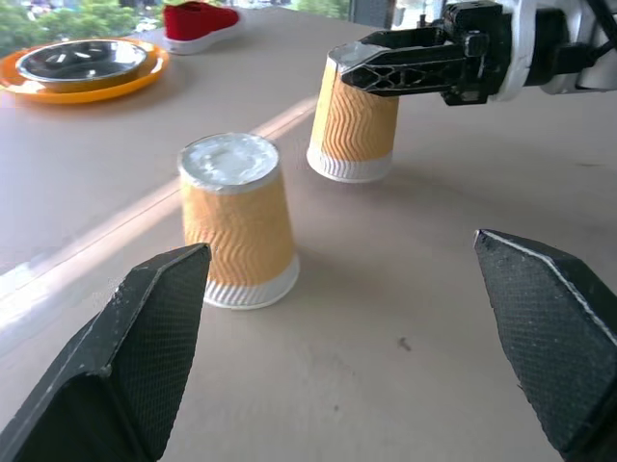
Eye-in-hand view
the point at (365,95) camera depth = 27.0 cm
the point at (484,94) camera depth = 24.1 cm
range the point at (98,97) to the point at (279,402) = 41.6 cm
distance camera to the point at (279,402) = 18.9 cm
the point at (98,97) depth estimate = 43.7 cm
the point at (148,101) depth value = 45.4 cm
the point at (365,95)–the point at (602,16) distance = 14.1 cm
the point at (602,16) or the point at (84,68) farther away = The point at (84,68)
